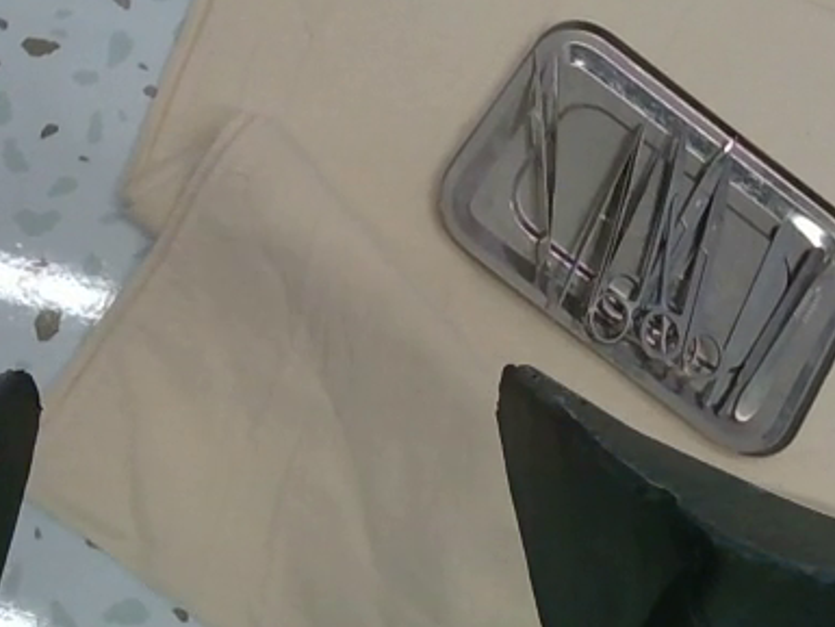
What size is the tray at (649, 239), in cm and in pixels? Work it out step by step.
Real size ~ 25.0 cm
Opposite edges: (490, 107), (829, 367)
Apparent size = sqrt((829 - 490)**2 + (367 - 107)**2) = 427 px
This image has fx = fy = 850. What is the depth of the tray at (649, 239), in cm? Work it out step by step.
Depth = focal length * real size / apparent size = 850 * 25.0 / 427 = 49.8 cm
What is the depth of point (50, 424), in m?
0.410
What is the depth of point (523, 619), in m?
0.430
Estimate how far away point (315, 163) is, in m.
0.462
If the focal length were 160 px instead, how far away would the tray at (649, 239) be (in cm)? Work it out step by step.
Depth = focal length * real size / apparent size = 160 * 25.0 / 427 = 9.4 cm
